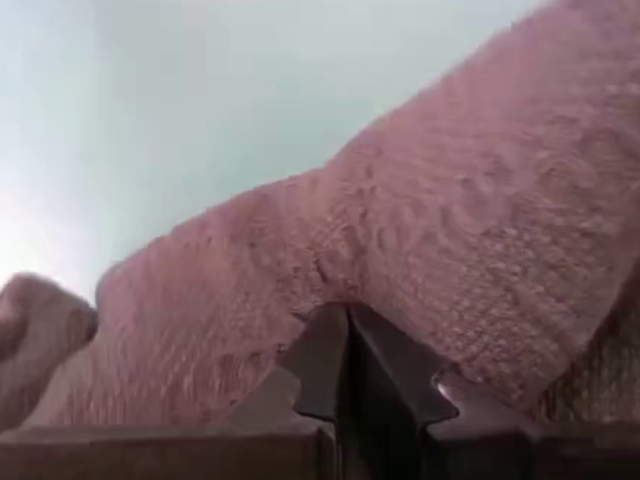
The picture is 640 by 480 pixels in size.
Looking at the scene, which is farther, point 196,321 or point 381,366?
point 196,321

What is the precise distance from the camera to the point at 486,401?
0.064 m

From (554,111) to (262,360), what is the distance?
0.076 meters

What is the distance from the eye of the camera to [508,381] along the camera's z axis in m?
0.088

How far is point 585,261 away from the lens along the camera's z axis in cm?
8.4

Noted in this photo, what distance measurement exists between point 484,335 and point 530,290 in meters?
0.012

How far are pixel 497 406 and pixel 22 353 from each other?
10.6 centimetres

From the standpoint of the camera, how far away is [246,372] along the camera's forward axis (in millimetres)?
104

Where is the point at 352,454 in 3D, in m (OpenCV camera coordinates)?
(0.006, 0.040, 0.087)

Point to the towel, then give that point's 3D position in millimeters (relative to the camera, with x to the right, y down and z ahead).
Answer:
(492, 230), at (32, -2, 89)

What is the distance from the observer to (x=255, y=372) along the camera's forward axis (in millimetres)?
104

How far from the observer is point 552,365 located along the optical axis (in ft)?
0.283

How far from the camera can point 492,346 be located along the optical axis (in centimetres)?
8.8

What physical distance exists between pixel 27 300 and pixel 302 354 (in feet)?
0.247

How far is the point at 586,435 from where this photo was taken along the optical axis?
3.6 centimetres

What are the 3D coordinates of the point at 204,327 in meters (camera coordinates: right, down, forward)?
(-0.026, 0.020, 0.106)

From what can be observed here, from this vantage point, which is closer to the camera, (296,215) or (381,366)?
(381,366)
